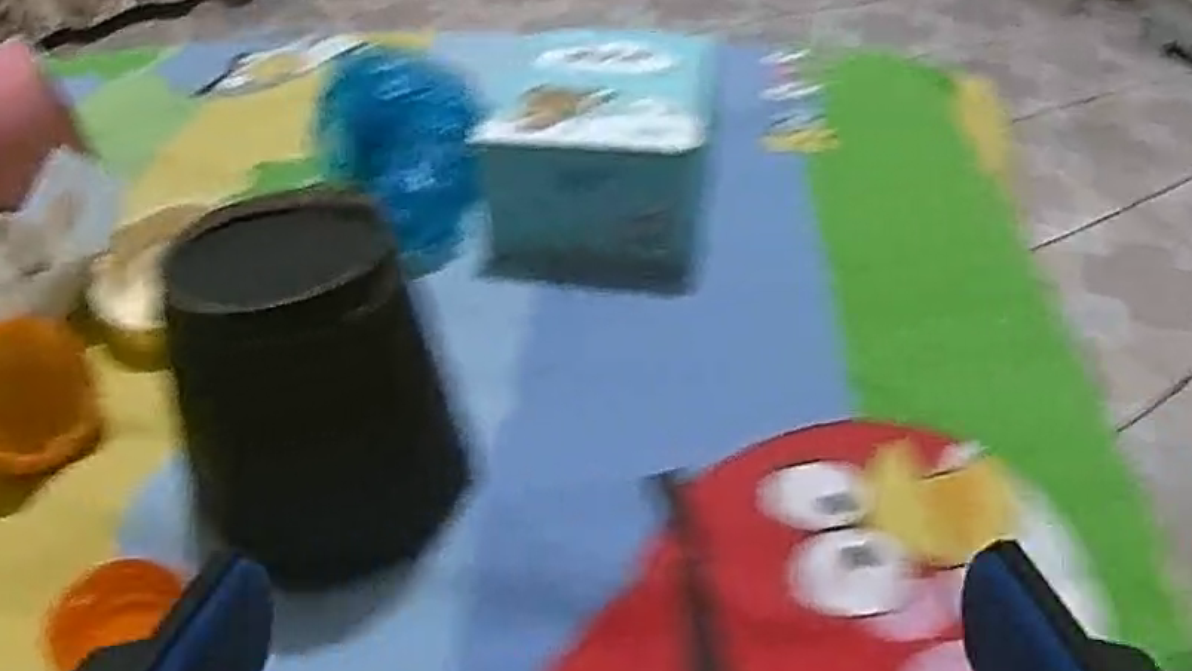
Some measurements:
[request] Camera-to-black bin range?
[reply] Maybe 18.3 cm.
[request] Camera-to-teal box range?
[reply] Its depth is about 29.1 cm.
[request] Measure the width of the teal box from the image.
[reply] Somewhere near 7.3 cm.
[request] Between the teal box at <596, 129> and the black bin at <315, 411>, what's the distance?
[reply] That's roughly 14.4 cm.
